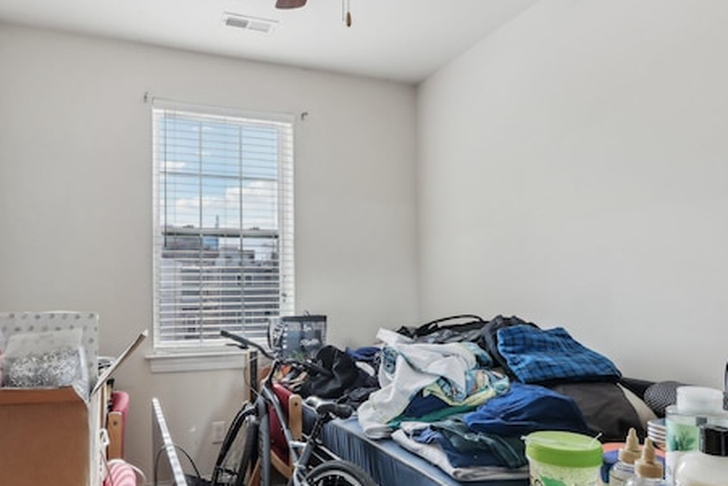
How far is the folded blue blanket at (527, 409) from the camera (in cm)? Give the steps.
Opposite edges: (463, 419), (585, 419)
Actual size ≈ 36.3 cm
Size in the image = 585 - 463 = 122 px
Focal length ≈ 490 px
Depth = focal length * actual size / size in the image = 490 * 36.3 / 122 = 145.8 cm
